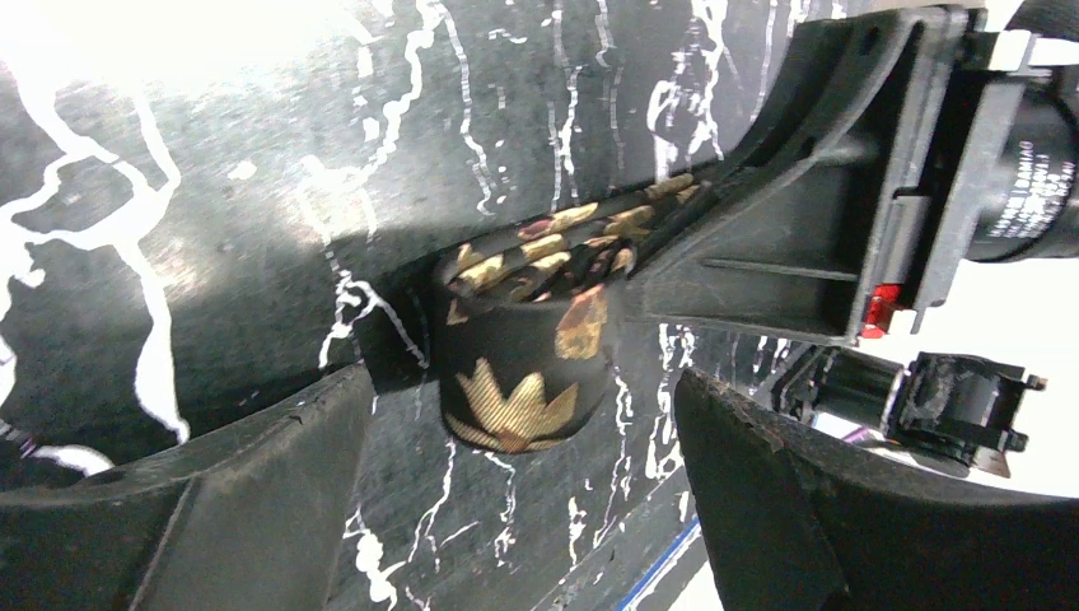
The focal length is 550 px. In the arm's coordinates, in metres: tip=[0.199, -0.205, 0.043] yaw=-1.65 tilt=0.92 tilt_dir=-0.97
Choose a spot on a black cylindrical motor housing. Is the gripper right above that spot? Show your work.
Black cylindrical motor housing: at (1037, 178)
Spot straight below the gripper: (520, 376)
Gap right in the image ~ 0.132 m
Gap up in the image ~ 0.050 m
Image right, in the arm's axes = (cos(yaw), sin(yaw)) = (cos(-1.65), sin(-1.65)) = (-0.079, -0.997)
Image up, in the arm's axes = (-sin(yaw), cos(yaw)) = (0.997, -0.079)
Move = gap right * image right + gap up * image up = 0.132 * (-0.079, -0.997) + 0.050 * (0.997, -0.079) = (0.039, -0.136) m
Goal = tip + move = (0.199, -0.205) + (0.039, -0.136) = (0.238, -0.341) m
Length of the move = sqrt(0.039**2 + (-0.136)**2) = 0.141 m
Lined up (within 0.02 m)? 0.141 >= 0.02, so no
